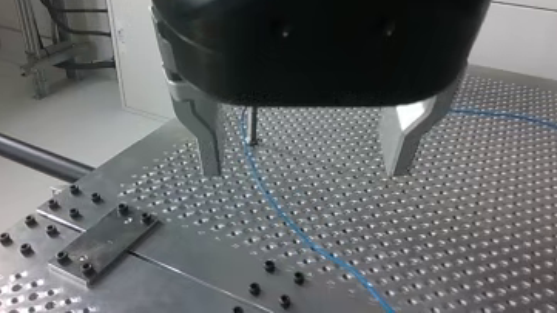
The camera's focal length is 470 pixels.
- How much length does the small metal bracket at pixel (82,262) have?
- 9.5 cm.
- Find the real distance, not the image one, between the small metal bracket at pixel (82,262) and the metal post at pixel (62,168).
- 22.2 cm.
